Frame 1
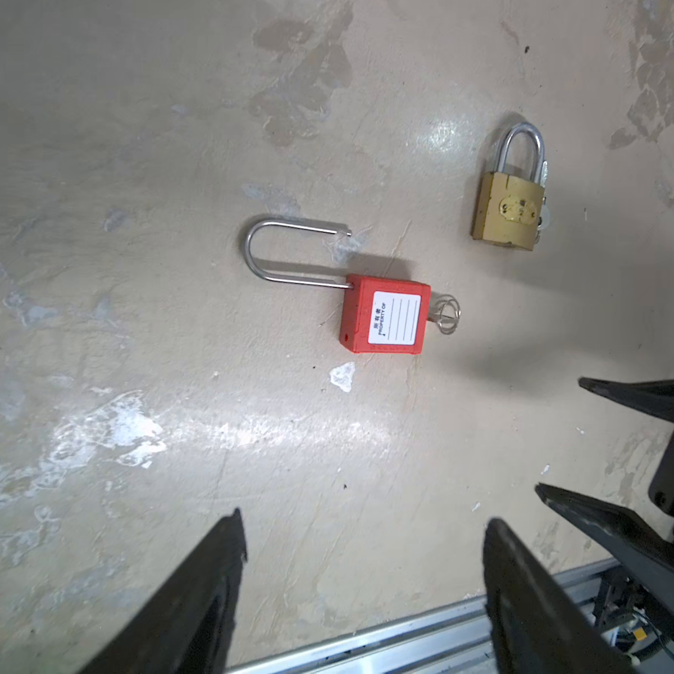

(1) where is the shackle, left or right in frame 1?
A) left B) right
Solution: B)
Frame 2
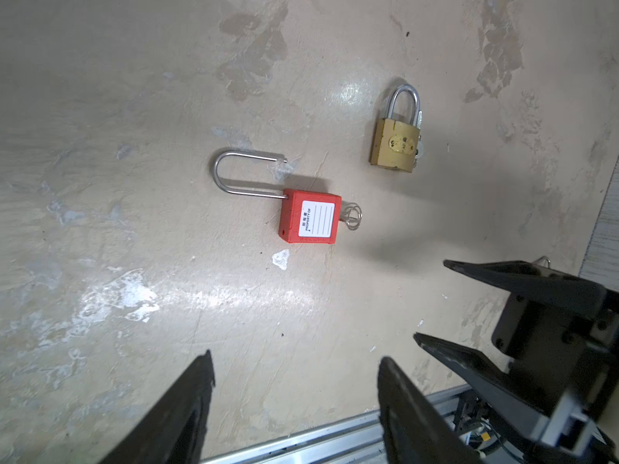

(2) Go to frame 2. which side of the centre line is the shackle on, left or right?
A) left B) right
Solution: B)
